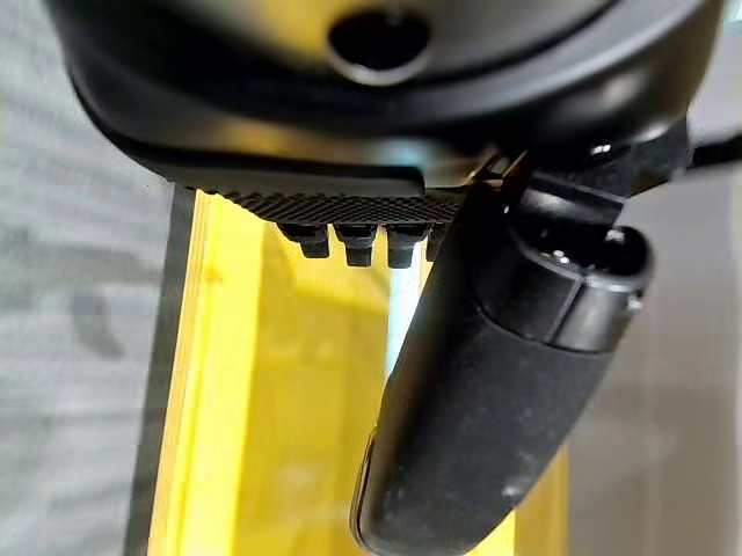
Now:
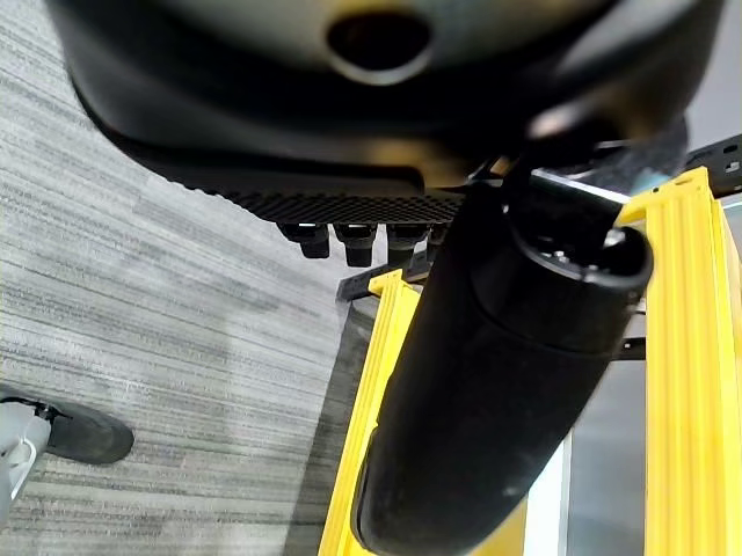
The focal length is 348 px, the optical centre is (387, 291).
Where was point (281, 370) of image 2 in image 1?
[88, 257]
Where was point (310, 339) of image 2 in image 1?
[124, 221]
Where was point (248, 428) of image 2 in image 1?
[55, 325]
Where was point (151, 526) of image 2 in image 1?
out of view
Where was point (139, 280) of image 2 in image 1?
out of view
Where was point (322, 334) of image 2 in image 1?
[142, 215]
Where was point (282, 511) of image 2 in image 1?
[126, 407]
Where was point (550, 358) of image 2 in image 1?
on the gripper
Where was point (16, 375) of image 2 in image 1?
out of view
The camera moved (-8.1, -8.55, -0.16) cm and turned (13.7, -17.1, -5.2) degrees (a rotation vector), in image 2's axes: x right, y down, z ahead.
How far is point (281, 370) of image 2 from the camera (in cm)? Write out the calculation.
In image 1: (88, 257)
Lens distortion: small
With the camera's turn undone = (88, 257) rotated by (-13.7, 17.1, 5.2) degrees = (236, 322)
Shift in y = 322 - 370 = -48 px
Pixels from centre = 322 - 291 = 31 px
Depth = (focal length · move down - pixels from centre · move ahead) / shift = (348 · (-8.55) - 31 · (-0.16)) / (-48) = (-2975.4 - (-4.96)) / (-48) = -2970.44 / (-48) = 61.9 cm
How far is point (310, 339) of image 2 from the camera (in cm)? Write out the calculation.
In image 1: (124, 221)
Lens distortion: small
With the camera's turn undone = (124, 221) rotated by (-13.7, 17.1, 5.2) degrees = (267, 294)
Shift in y = 294 - 339 = -45 px
Pixels from centre = 294 - 291 = 3 px
Depth = (focal length · move down - pixels from centre · move ahead) / shift = (348 · (-8.55) - 3 · (-0.16)) / (-45) = (-2975.4 - (-0.48)) / (-45) = -2974.92 / (-45) = 66.1 cm
